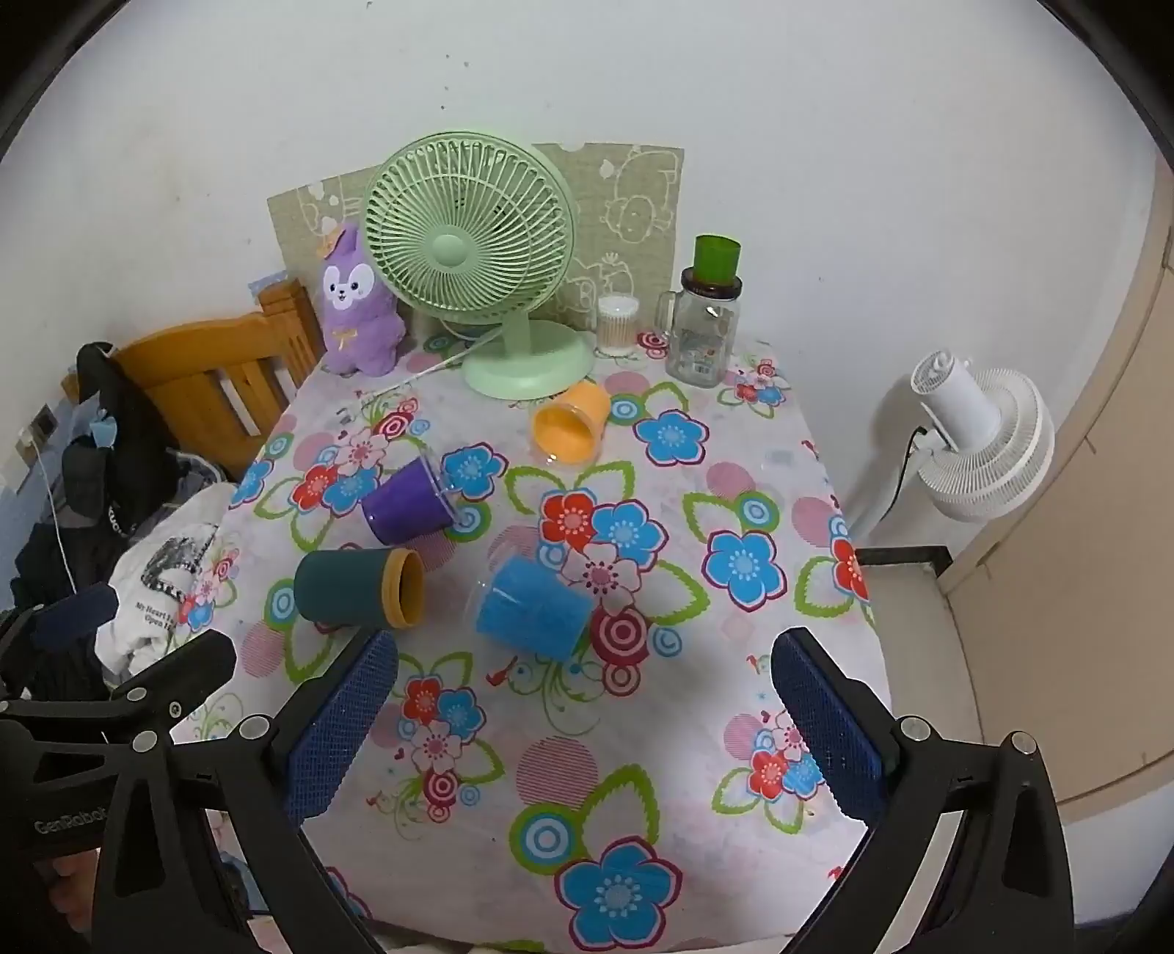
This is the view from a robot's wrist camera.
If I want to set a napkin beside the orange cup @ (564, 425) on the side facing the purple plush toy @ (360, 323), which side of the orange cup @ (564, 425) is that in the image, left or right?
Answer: left
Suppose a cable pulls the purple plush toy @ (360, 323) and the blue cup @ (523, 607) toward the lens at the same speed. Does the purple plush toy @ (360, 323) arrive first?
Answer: no
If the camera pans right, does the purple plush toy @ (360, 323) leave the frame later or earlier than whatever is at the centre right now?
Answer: earlier
